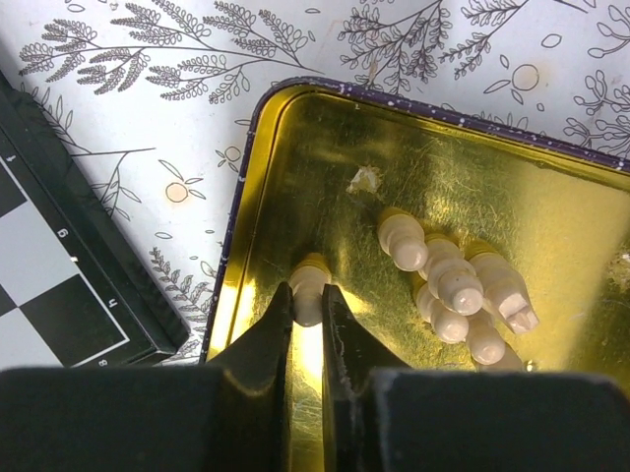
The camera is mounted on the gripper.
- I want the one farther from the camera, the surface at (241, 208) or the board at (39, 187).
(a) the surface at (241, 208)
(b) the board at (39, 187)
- b
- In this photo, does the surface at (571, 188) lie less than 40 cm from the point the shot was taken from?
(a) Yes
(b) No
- a
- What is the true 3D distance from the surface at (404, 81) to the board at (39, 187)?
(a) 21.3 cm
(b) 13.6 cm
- b
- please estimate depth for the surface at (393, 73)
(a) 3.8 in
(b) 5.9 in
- b
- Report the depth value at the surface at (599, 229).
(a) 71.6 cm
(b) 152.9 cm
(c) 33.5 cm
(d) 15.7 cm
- d
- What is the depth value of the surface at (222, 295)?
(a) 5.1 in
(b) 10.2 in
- a
